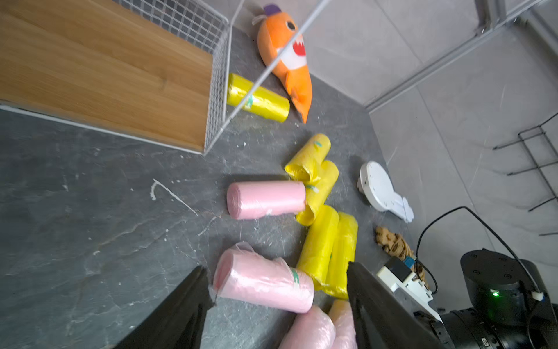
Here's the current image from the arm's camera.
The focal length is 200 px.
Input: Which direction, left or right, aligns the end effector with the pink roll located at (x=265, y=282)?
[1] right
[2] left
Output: 2
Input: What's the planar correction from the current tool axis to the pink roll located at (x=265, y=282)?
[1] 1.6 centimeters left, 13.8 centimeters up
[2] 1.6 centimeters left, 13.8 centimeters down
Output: 2
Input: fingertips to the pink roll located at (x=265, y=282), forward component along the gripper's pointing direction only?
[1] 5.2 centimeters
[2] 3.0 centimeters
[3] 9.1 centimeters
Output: 3
